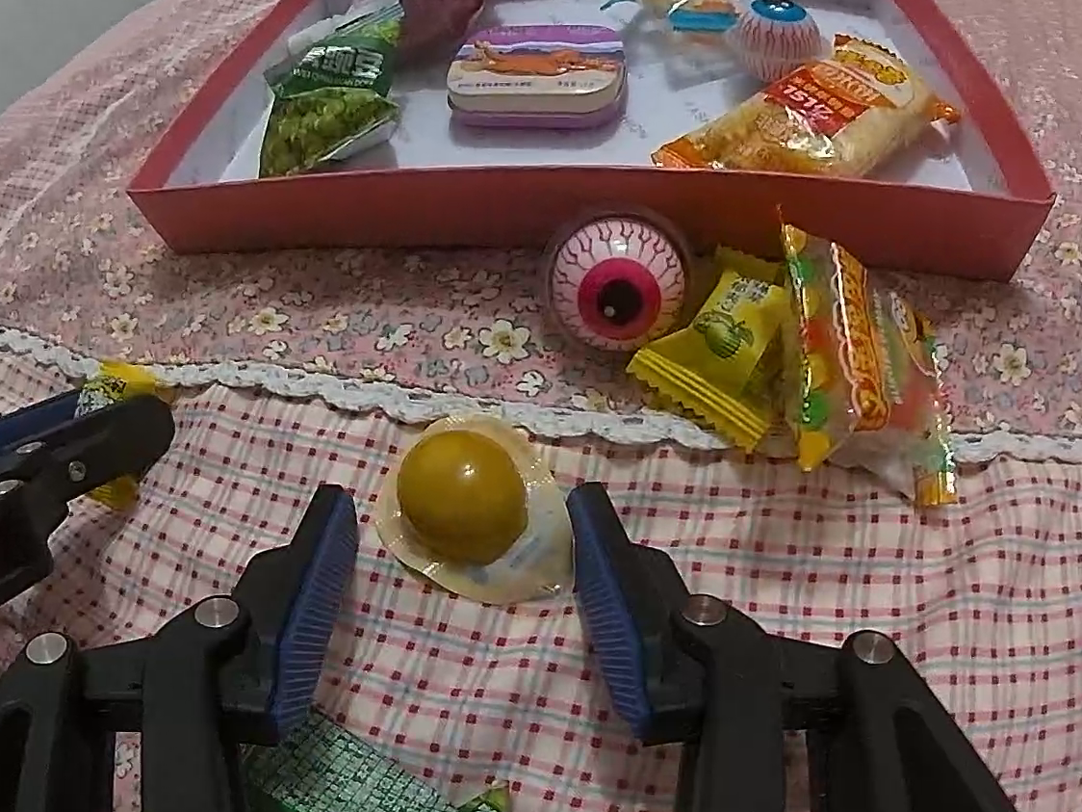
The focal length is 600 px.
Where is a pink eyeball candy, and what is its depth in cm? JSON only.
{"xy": [619, 271], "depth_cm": 12.0}
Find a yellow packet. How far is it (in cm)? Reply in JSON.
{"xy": [721, 366], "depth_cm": 11.5}
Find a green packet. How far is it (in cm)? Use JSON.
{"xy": [330, 110], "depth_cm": 17.7}
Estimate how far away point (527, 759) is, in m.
0.090
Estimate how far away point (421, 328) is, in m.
0.151
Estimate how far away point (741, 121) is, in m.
0.144
